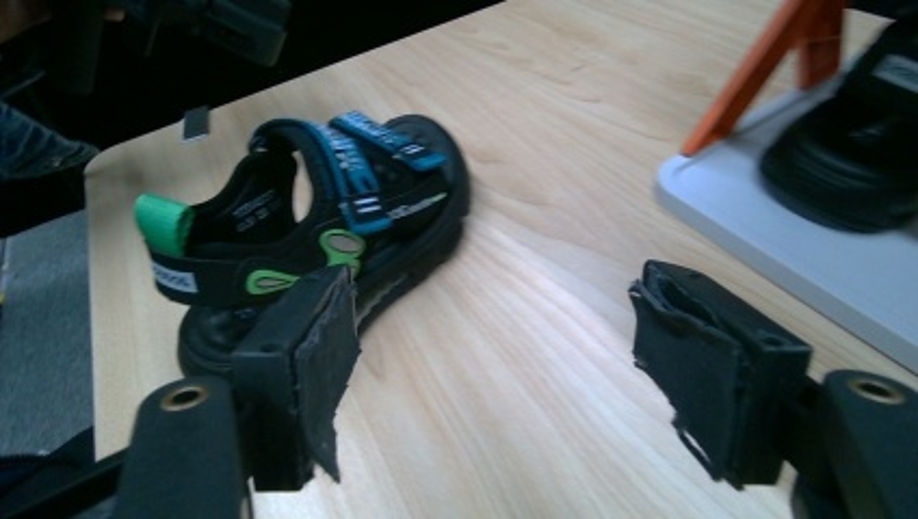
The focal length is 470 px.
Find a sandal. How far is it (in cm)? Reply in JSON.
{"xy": [405, 241], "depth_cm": 23.6}
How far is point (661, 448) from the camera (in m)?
0.18
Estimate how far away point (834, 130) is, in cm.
23.3
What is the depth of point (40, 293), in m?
1.20
